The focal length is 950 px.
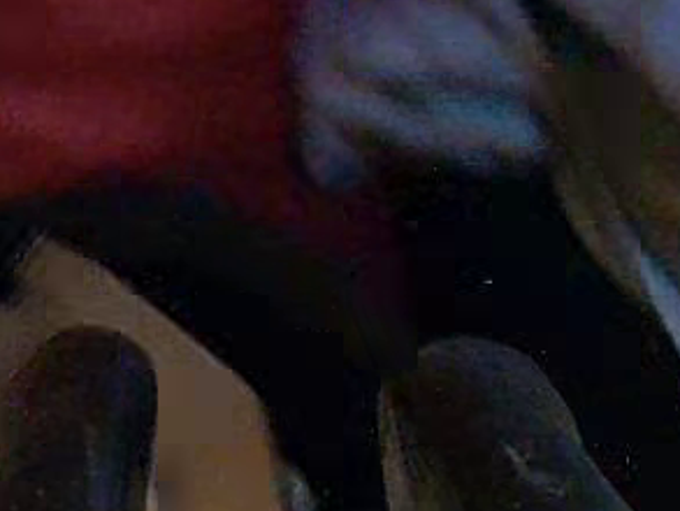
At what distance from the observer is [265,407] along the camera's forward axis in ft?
1.481

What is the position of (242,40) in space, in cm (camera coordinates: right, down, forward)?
(-4.5, -9.7, 42.9)

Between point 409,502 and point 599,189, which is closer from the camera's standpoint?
point 409,502

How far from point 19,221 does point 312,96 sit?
0.517 feet

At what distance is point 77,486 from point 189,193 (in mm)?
372

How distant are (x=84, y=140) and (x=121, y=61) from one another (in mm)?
43

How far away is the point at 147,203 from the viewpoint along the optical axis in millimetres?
430

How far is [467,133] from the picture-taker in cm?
46.4

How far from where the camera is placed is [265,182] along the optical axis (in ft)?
1.675

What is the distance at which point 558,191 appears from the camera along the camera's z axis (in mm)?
477

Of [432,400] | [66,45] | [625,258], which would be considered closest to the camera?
[432,400]

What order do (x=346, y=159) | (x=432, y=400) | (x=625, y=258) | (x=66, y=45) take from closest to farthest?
1. (x=432, y=400)
2. (x=66, y=45)
3. (x=625, y=258)
4. (x=346, y=159)

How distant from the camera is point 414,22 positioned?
16.49 inches

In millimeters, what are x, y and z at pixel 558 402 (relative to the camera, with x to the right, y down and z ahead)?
(20, 14, 91)

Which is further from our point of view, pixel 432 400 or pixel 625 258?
pixel 625 258

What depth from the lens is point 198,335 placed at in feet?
1.485

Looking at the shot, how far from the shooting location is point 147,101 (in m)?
0.414

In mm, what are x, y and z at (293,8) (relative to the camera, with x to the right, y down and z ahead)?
(-23, -112, 435)

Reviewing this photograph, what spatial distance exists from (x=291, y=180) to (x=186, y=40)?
0.135 metres

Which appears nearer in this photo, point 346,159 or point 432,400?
point 432,400

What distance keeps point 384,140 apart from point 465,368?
39.8 cm

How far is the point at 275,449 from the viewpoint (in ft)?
1.452

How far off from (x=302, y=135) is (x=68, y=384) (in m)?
0.427
